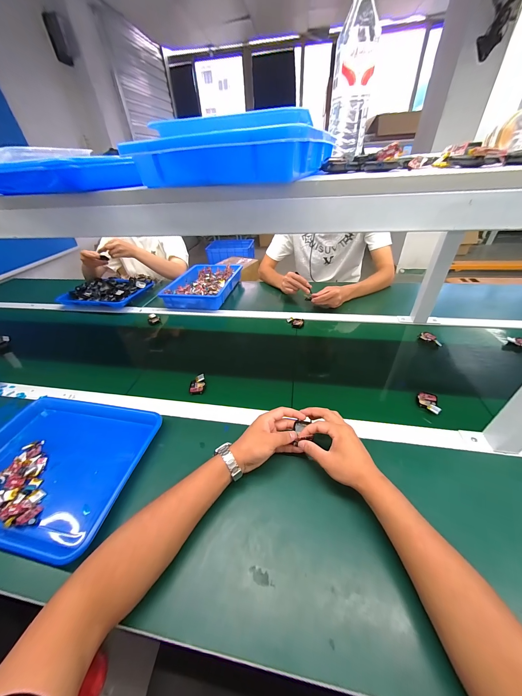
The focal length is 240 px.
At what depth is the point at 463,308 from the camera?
2023mm

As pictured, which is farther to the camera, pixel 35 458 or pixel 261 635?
pixel 35 458

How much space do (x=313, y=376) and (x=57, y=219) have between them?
43.03 inches

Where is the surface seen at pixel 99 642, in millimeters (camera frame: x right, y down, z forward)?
(-173, 315, 257)

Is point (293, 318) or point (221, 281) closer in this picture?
point (293, 318)

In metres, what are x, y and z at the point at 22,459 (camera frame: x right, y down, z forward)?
(-0.452, 0.212, 0.456)

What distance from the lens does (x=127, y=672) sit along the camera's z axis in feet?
2.269

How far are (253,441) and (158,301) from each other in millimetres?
863

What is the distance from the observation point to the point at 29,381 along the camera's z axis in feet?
4.205

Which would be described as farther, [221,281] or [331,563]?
[221,281]

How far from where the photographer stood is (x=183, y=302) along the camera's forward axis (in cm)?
90.1

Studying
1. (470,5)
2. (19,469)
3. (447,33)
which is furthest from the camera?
(447,33)

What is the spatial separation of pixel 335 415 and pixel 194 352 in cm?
116.5

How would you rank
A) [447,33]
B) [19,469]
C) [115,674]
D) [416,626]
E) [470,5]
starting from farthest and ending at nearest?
[447,33], [470,5], [115,674], [19,469], [416,626]

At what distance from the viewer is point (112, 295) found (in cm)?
94.5

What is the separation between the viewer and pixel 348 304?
2.945ft

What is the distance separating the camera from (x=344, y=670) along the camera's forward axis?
258mm

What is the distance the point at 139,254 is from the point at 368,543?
3.645 ft

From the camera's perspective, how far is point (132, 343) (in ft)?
5.333

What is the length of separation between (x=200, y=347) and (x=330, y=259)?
86.6 centimetres

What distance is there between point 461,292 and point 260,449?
248.7cm

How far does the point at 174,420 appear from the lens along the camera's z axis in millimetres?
495

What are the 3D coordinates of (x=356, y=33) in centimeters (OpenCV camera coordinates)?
(14.1, -46.3, 35.4)
